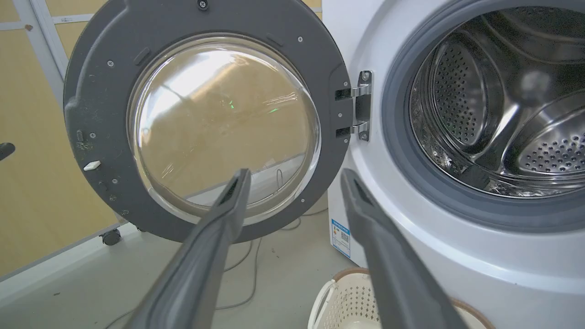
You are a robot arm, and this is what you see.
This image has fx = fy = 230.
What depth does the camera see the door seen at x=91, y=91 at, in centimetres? 29.3 centimetres
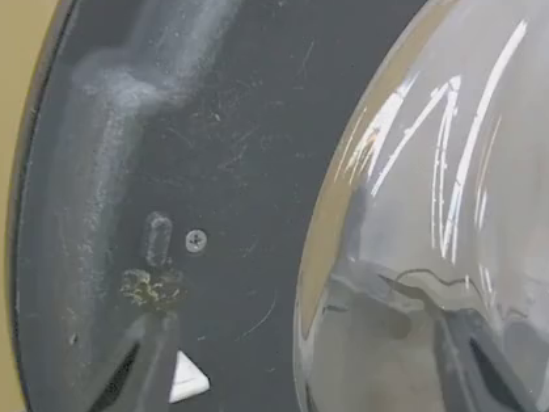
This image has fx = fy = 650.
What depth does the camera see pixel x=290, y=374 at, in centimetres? 25.0 centimetres
